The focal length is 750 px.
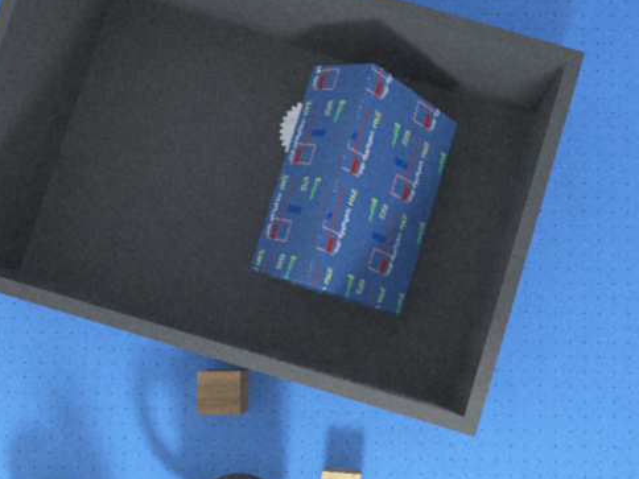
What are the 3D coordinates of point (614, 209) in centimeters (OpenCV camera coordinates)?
(23.7, -2.5, 58.3)

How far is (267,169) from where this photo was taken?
24.17 inches

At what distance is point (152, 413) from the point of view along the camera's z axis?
0.600 metres

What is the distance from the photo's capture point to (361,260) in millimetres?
514

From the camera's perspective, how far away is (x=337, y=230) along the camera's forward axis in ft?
1.628

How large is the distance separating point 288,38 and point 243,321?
0.229 metres

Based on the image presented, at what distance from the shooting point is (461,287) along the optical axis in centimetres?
58.5

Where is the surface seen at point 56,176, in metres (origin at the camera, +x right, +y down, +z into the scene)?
(-0.211, -0.050, 0.631)

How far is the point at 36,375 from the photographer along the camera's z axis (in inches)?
24.18

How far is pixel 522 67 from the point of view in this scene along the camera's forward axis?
0.514 metres

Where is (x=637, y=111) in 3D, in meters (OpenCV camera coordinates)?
(0.258, -0.105, 0.591)

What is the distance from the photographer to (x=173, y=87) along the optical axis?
0.631 m

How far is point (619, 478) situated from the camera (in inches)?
21.84
